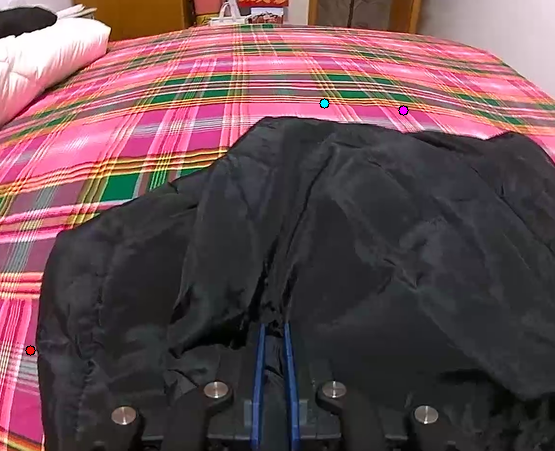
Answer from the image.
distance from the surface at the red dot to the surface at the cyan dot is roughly 40.9 cm
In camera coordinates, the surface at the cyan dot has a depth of 37.2 cm.
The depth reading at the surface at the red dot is 14.2 cm.
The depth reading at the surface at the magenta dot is 38.0 cm.
